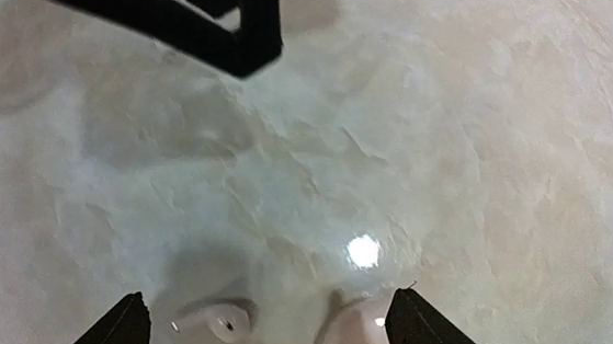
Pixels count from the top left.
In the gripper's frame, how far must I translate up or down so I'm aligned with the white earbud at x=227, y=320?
53 mm down
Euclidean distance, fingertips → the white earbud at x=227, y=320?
roughly 66 mm
